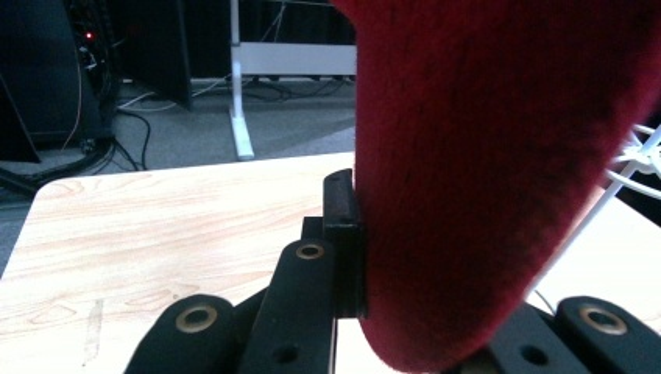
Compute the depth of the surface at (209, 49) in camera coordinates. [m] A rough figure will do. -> Around 1.85 m.
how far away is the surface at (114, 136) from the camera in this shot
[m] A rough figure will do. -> Around 1.40 m.
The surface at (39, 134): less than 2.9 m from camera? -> Yep.
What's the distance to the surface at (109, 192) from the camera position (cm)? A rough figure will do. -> Around 40 cm.
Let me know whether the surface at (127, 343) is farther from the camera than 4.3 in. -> Yep.
